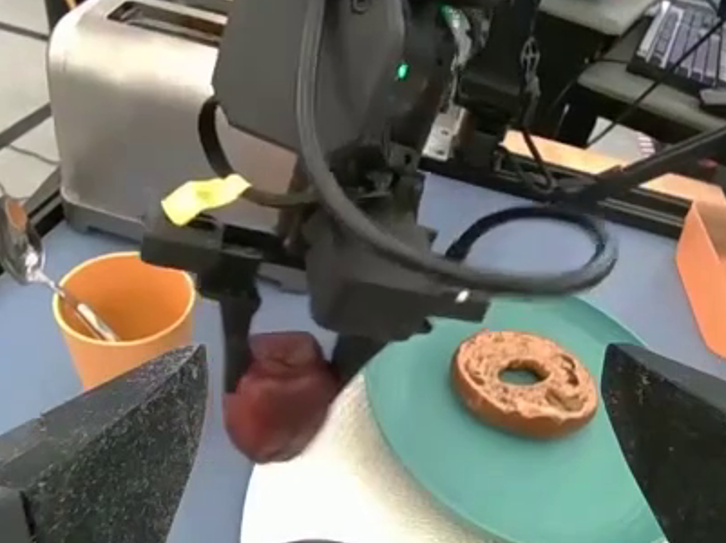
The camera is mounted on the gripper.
To drag the silver spoon @ [15, 238] toward the middle of the image, which side of it do you hold, left or right?
Right.
Shifting the orange cup @ [138, 294] which way, left or right in the camera view, would widen the horizontal gap between it and the silver spoon @ [15, 238]?
Right.
If you covered the half of the photo that does show the orange cup @ [138, 294], which half would stay visible, left or right?
Right.
